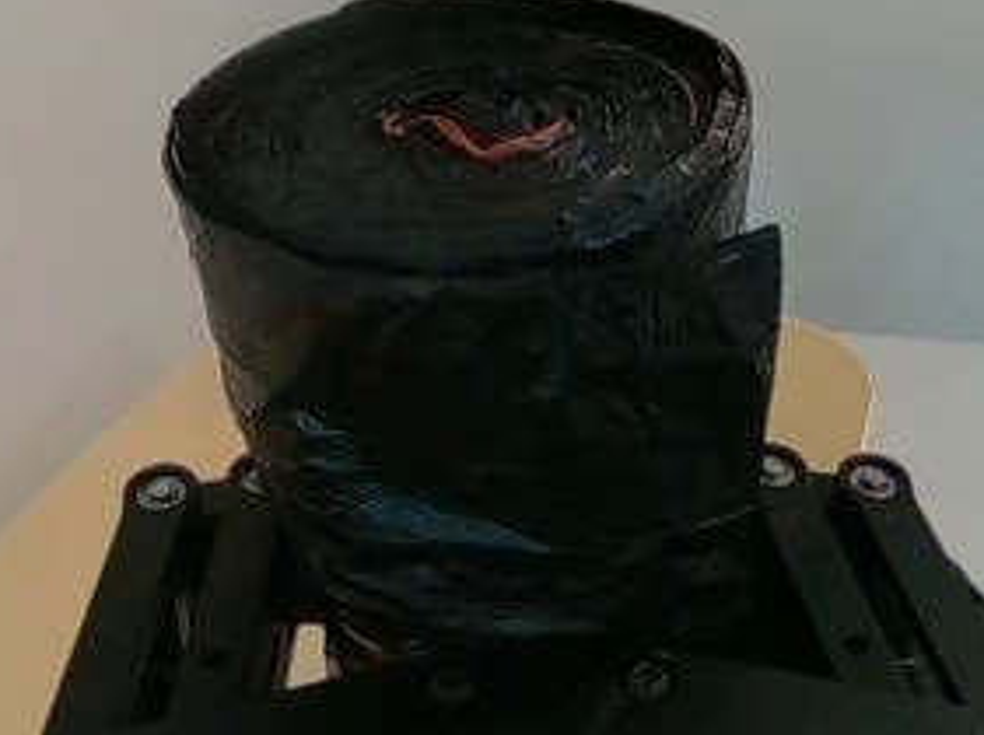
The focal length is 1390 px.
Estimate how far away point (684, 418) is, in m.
0.12
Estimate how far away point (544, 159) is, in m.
0.12
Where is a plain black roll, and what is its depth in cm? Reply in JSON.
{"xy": [499, 302], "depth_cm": 11.0}
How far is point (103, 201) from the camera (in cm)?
54.7
